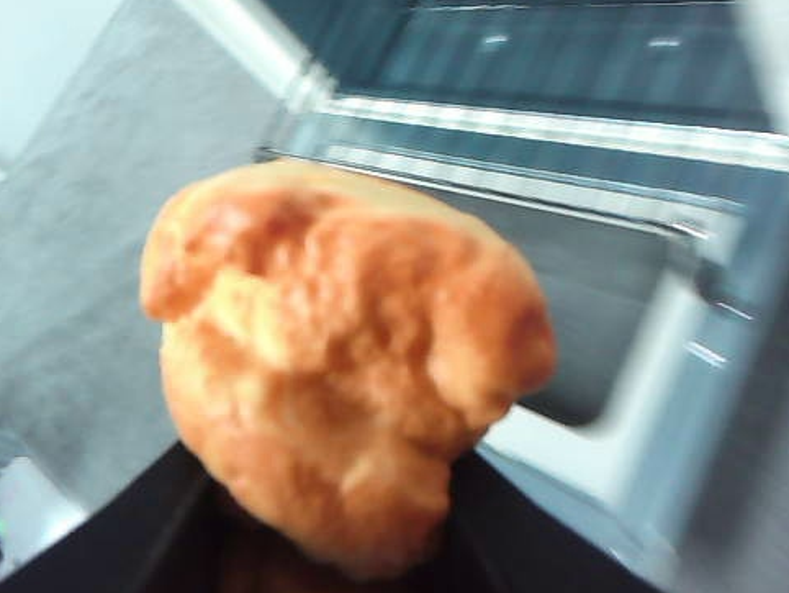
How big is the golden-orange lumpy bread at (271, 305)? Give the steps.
Real span ≈ 4.5 cm
Edges: (153, 225), (473, 441)
Span in pixels = √((473 − 153)² + (441 − 225)²) = 386 px
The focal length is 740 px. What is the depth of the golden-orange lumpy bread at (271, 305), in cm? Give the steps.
Distance from the camera = focal length × real span / span in pixels = 740 × 4.5 / 386 = 8.6 cm
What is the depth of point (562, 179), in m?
0.369
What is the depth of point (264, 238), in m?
0.082
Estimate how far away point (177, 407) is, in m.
0.084
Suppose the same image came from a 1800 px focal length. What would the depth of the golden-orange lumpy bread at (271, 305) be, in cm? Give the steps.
Distance from the camera = focal length × real span / span in pixels = 1800 × 4.5 / 386 = 21.0 cm
